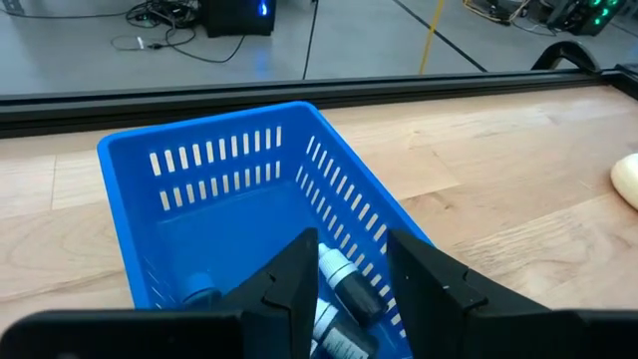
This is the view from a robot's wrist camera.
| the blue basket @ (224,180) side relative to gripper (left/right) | left |
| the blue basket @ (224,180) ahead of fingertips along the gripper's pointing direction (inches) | 4 |
